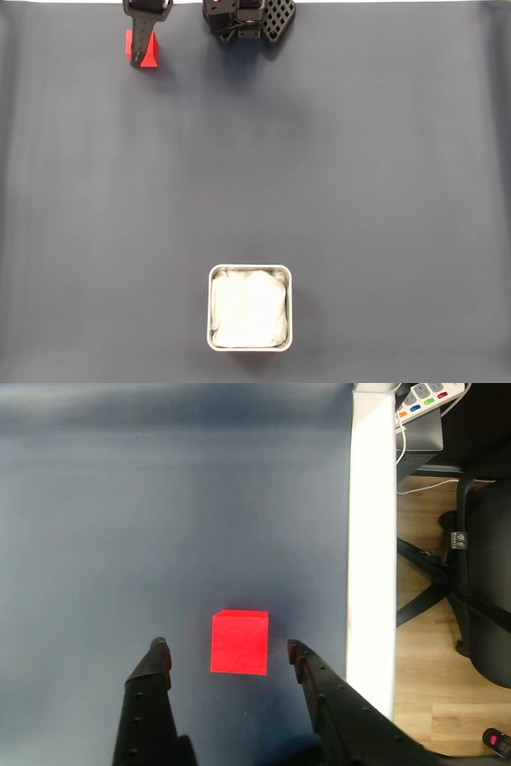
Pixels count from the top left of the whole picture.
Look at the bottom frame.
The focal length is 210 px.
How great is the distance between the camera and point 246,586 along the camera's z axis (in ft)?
0.634

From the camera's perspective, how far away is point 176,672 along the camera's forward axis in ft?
0.624

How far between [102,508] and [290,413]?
0.197m

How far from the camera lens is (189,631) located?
7.55 inches

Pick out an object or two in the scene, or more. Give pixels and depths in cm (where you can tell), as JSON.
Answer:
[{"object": "power strip", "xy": [429, 391]}, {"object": "black office chair", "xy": [488, 579]}, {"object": "wooden floor", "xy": [420, 665]}, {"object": "dark grey mat", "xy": [152, 502], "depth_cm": 19.9}]

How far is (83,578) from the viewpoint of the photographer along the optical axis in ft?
0.646

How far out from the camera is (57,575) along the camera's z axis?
19.8 cm

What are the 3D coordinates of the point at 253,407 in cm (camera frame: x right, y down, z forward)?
(-0.2, -15.4, 19.8)

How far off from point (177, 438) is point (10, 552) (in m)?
0.200

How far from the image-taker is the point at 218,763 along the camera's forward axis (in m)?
0.185

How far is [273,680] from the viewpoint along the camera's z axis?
7.38 inches

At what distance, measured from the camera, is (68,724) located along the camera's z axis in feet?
0.625

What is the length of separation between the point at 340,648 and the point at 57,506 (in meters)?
0.298

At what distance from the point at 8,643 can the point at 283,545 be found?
28.2 cm

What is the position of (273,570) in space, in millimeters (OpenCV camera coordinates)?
(16, -3, 193)
